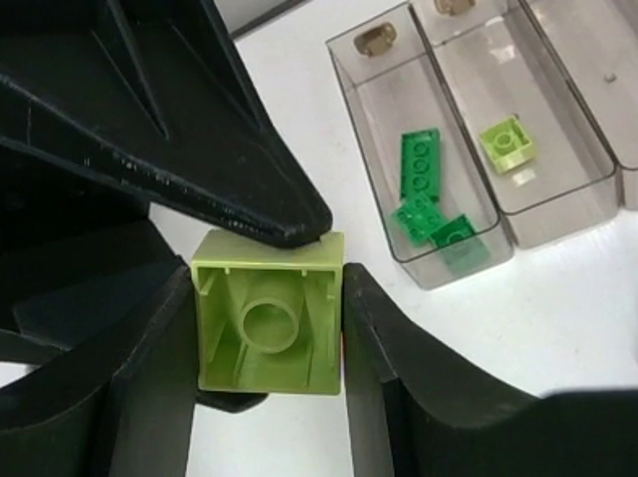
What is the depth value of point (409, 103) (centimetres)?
Around 57.2 cm.
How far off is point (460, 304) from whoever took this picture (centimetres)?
I'd estimate 47.9 cm.
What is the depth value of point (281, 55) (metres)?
Its depth is about 0.669 m.
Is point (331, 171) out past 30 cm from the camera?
Yes
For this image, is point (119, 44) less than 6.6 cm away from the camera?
No
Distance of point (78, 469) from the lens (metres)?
0.064 m.
